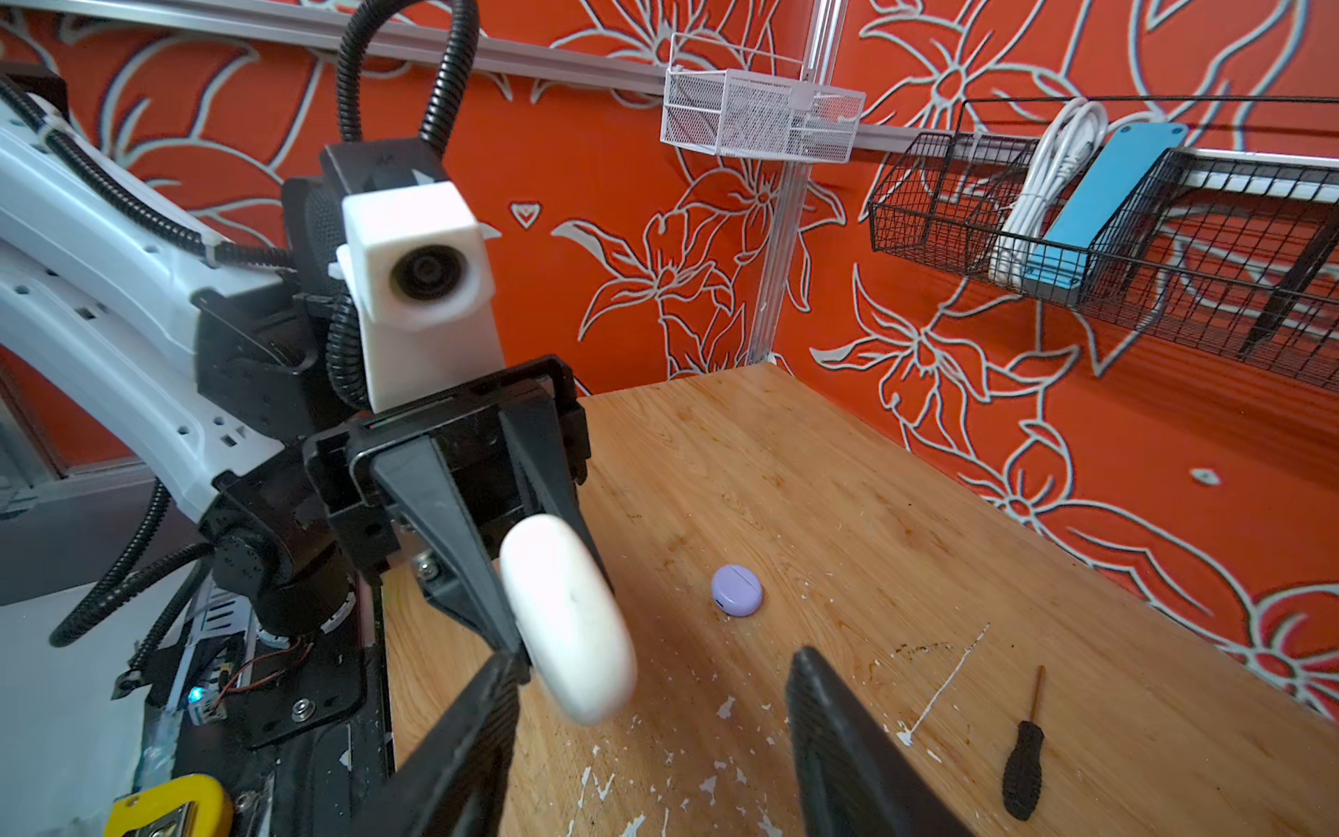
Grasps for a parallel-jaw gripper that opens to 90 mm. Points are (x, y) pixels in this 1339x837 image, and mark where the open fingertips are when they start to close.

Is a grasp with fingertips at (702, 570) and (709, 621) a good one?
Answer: No

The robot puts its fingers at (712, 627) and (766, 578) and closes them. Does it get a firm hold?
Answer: Yes

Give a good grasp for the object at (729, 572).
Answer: [[702, 583], [771, 609]]

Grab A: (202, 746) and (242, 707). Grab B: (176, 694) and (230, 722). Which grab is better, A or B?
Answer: A

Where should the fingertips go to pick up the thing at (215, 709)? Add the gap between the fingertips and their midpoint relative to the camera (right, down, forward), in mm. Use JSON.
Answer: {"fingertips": [[182, 739], [237, 695]], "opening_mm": 31, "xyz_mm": [-303, 200, 321]}

